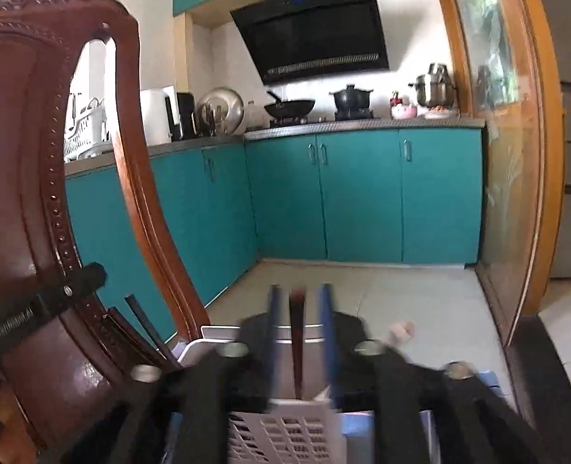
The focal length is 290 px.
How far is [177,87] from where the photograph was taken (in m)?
1.671

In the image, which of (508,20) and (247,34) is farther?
(247,34)

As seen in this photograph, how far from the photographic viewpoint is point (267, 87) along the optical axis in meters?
1.856

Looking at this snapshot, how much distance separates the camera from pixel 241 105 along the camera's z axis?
1.583 m

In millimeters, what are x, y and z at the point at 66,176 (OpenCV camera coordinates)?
(-643, -153, 655)

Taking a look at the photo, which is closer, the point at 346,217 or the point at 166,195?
the point at 166,195

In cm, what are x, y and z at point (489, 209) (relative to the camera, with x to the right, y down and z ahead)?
(94.9, -9.9, 110.2)

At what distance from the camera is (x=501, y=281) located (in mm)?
897

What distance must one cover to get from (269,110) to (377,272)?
1118 millimetres

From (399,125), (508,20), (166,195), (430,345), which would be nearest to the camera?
(508,20)

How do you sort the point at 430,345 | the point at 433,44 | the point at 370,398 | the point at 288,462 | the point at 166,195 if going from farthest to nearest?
the point at 433,44, the point at 166,195, the point at 430,345, the point at 288,462, the point at 370,398

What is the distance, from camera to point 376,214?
55.40 inches

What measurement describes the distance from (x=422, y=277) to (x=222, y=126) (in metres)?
1.391

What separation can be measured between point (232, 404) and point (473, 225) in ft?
4.885

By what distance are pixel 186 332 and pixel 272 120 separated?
1.593 meters

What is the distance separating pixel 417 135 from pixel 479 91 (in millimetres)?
446

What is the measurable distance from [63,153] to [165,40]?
1848mm

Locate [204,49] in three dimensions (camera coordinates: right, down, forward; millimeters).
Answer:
(-632, -1356, 1795)

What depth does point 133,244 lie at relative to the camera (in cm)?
91.9

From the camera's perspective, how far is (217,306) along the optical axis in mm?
1362

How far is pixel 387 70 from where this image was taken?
153.9 centimetres

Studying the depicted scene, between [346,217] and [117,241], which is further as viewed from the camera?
[346,217]

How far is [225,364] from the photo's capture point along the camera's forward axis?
0.244ft
